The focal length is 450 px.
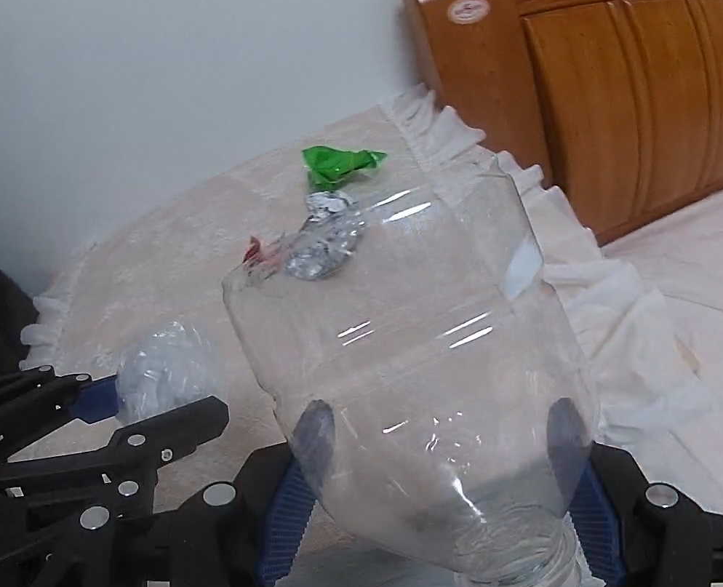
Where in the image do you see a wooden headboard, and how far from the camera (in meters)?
(695, 72), 0.526 meters

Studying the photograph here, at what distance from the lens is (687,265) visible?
62.4 cm

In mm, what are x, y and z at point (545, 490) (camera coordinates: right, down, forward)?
(40, 45, 88)

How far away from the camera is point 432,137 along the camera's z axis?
0.531 metres

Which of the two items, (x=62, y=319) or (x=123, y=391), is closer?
(x=123, y=391)

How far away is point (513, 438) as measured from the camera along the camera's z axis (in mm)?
89

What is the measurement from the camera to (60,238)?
674mm

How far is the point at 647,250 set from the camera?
2.208ft

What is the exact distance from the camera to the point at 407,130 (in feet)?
1.884

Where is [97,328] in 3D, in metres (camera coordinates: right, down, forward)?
(-0.360, 0.045, 0.528)

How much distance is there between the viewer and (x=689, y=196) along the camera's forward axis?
692mm

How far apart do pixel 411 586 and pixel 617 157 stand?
2.198ft

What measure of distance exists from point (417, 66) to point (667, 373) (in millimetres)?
550

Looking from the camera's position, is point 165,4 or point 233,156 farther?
point 233,156

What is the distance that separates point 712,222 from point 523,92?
476mm

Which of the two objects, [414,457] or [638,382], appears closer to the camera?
[414,457]

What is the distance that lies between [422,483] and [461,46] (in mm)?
572

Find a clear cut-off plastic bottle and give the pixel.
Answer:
(419,356)

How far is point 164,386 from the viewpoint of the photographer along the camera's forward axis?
0.178 metres
